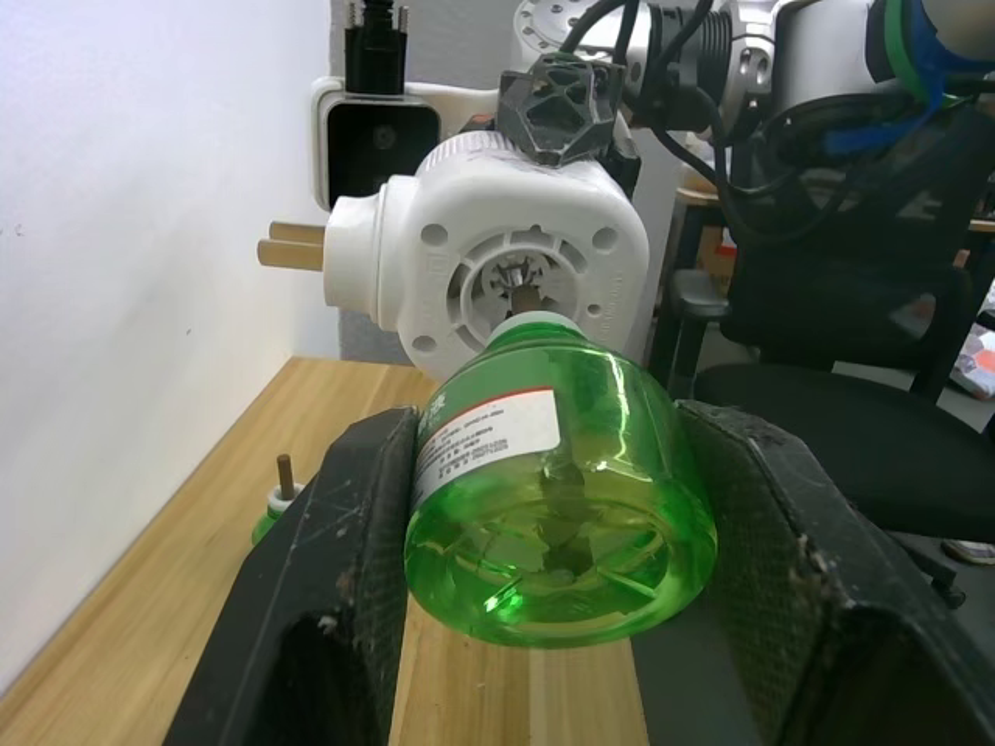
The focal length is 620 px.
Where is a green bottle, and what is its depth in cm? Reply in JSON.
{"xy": [562, 529], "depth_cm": 7.7}
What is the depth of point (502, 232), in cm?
12.8
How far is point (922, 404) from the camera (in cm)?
98.9
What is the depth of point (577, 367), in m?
0.085
